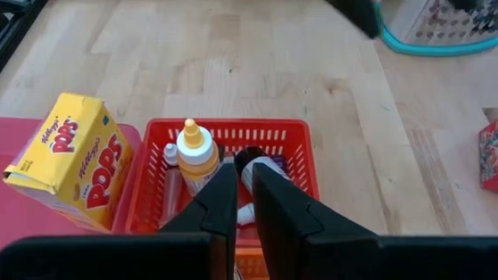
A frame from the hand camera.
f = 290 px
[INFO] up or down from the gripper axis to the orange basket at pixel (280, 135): down
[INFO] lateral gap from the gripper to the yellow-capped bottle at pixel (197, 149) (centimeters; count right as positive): -2.3
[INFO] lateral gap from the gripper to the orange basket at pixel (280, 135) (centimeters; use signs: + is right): +5.4
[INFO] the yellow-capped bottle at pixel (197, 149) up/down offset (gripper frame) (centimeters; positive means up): -3.6
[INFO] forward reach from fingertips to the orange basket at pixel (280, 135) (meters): 0.166
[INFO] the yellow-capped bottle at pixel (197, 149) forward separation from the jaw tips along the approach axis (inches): 3.8
